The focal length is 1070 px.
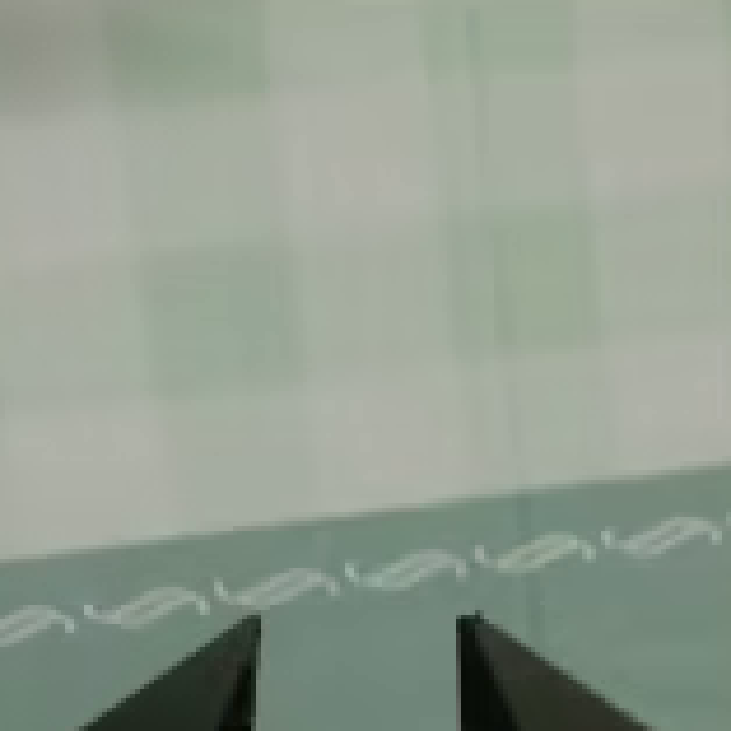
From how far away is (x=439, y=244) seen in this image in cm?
29.3

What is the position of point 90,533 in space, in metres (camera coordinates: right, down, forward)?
(-0.076, 0.046, 0.292)

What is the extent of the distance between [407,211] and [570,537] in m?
0.103

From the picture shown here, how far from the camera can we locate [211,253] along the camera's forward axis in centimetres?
29.0

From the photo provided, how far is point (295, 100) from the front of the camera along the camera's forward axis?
11.31 inches

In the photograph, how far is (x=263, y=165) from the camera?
0.945 ft

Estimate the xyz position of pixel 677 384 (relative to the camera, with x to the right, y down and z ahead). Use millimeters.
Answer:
(87, 5, 301)

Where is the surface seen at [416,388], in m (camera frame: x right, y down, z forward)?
(0.014, 0.006, 0.296)

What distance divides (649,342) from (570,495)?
0.048 meters

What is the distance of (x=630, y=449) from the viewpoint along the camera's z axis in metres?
0.302

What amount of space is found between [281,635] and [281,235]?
11.2 cm

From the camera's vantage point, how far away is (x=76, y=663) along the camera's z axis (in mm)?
295

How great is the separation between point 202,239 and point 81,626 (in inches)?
4.44

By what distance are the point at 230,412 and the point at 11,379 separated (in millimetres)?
59

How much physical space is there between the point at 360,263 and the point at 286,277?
2.1 cm

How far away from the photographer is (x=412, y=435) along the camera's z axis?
0.297 m

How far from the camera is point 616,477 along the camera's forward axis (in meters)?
0.303

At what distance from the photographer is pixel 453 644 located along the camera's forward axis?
0.993 feet
